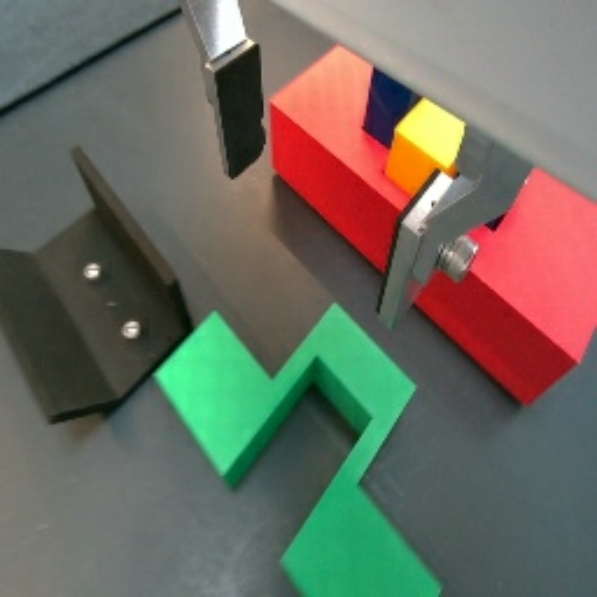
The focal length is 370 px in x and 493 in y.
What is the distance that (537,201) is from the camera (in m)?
0.231

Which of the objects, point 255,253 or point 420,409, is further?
point 255,253

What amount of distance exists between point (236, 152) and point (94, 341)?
5.73 inches

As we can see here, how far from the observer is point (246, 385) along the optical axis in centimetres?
20.3

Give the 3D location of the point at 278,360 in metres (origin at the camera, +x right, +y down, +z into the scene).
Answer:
(-0.009, 0.031, 0.242)

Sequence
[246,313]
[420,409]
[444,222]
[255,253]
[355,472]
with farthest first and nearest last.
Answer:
[255,253] → [246,313] → [420,409] → [355,472] → [444,222]

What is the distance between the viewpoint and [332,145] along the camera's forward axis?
0.250 meters

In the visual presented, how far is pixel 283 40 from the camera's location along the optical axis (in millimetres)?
397

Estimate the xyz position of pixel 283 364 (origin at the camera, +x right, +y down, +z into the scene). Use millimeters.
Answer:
(-6, 33, 241)

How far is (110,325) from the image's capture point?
0.798ft

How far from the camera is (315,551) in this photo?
0.170m

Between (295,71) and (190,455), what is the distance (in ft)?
0.981

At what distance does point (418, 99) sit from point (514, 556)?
0.683 feet

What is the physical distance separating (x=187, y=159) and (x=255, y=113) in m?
0.173

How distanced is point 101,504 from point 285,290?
15.1 centimetres

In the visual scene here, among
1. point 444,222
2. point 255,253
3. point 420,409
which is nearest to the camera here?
point 444,222

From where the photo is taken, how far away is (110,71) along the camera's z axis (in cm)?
36.9

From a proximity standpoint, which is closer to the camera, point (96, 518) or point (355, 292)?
point (96, 518)

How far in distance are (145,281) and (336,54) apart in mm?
201

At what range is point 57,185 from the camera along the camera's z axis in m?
0.304

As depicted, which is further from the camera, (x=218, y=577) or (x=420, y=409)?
(x=420, y=409)

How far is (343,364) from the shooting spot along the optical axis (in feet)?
0.687

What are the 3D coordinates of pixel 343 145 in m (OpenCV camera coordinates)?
(0.036, -0.079, 0.250)
